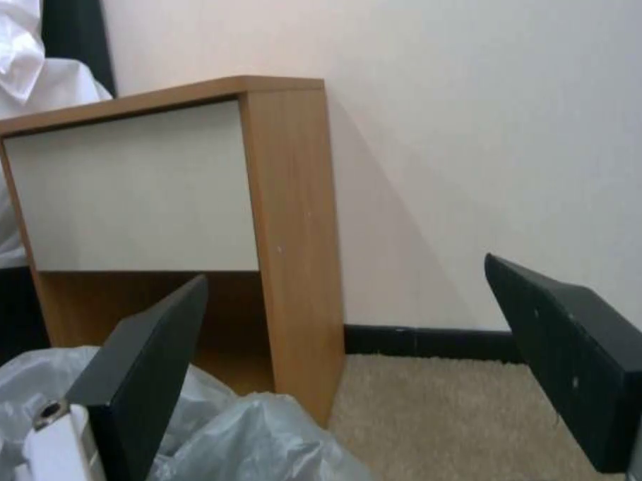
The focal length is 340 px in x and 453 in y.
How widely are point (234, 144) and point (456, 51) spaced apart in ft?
1.32

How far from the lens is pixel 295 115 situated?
1.623 feet

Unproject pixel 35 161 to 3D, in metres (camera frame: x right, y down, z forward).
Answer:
(-0.379, -0.079, 0.449)

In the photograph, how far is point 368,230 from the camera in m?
0.68

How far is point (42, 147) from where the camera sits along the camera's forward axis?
0.44m

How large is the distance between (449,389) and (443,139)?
344 mm

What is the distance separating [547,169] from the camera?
0.56 m

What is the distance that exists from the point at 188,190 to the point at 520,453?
55.3cm

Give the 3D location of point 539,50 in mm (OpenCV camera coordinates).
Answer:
(341, -223, 530)

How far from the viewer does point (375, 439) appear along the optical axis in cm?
57.6

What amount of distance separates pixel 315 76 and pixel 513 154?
0.36 metres

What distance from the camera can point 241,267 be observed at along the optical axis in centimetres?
41.2

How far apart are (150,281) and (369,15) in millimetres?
576

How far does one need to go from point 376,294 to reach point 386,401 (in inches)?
6.29

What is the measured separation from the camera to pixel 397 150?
62.8 centimetres

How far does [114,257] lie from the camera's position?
454mm

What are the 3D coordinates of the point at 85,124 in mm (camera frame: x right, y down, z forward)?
(-286, -106, 412)

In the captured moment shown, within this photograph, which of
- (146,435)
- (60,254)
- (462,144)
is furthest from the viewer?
(462,144)

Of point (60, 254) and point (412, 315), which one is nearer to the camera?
point (60, 254)

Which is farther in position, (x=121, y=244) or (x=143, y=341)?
(x=121, y=244)

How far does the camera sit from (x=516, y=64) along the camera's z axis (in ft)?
1.78

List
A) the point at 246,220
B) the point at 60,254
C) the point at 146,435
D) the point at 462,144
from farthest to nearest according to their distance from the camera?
the point at 462,144 → the point at 60,254 → the point at 246,220 → the point at 146,435

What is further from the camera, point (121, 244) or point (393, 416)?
point (393, 416)
